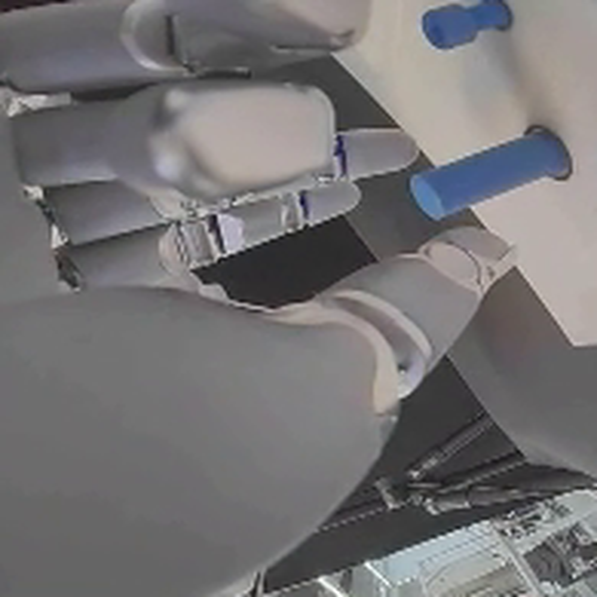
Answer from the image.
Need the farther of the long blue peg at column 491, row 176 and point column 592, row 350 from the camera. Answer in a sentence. It would be point column 592, row 350.
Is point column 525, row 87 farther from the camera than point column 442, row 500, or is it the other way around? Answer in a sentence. Point column 442, row 500 is more distant.
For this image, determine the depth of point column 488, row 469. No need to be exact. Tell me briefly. Maybe 26 in.
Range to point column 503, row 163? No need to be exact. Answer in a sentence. It's 5 in away.
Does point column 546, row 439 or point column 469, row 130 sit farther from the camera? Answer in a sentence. That would be point column 546, row 439.
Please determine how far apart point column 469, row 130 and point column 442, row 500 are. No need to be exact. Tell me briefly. Roughly 23 in.
